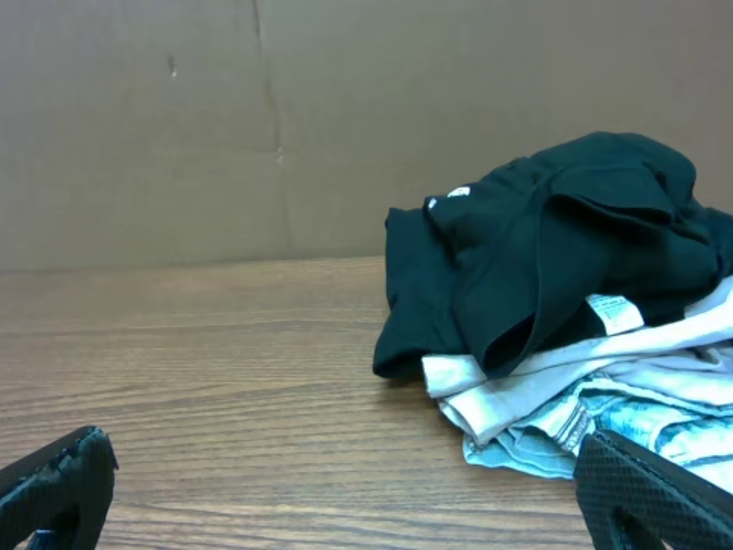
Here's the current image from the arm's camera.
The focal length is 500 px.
1. What's the range from the camera to the spot at pixel <657, 281>?
approx. 0.318m
2. The spot at pixel <697, 216> from the spot at pixel <654, 323>, distance?
approx. 0.088m
3. Which is more close to camera, the spot at pixel <45, 272> or the spot at pixel <115, 524>?
the spot at pixel <115, 524>
4. Which is closer to where the photo was taken from, the spot at pixel <697, 216> or the spot at pixel <715, 509>?
the spot at pixel <715, 509>
5. hey which is further back, the spot at pixel <654, 323> or the spot at pixel <715, 48>
the spot at pixel <715, 48>
6. Measure how far the spot at pixel <45, 272> and the spot at pixel <657, 281> are from each other.
approx. 0.708m
